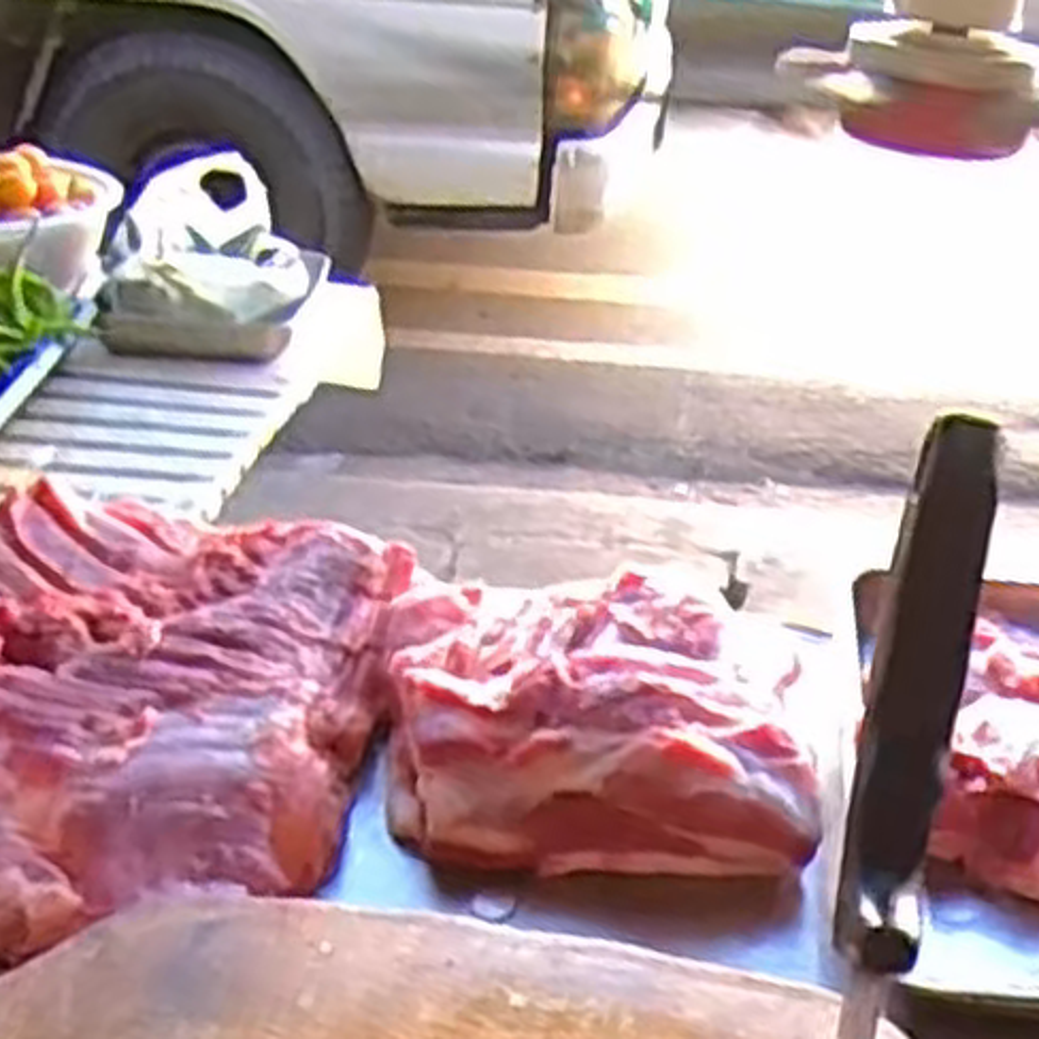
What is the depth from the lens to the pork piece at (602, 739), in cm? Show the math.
Edge pixels: (386, 753), (816, 756)
True size across the line of sight ≈ 24.6 cm
Size in pixels = √((816 − 386)² + (756 − 753)²) = 430 px
Focal length ≈ 1450 px
Distance from the camera = focal length × true size ÷ size in pixels = 1450 × 24.6 ÷ 430 = 83.0 cm
